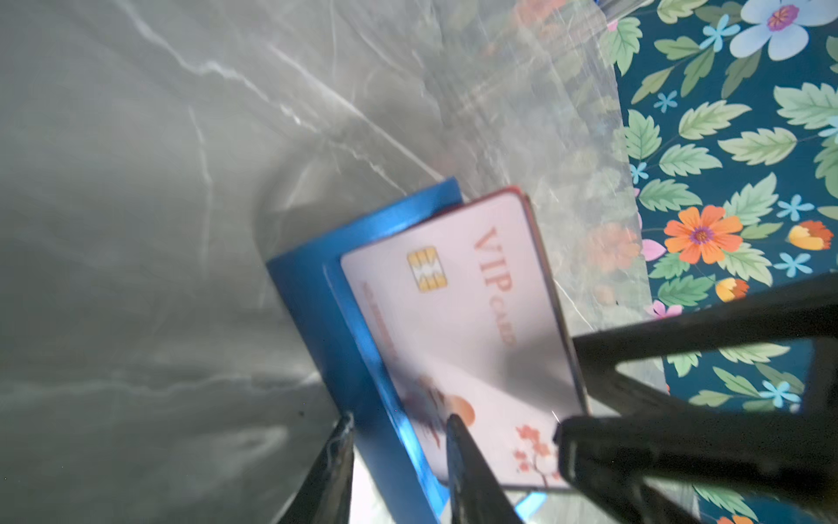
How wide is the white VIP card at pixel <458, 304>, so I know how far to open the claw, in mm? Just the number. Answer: 51
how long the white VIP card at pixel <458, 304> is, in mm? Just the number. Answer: 80
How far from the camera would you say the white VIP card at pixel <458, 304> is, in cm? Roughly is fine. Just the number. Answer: 8
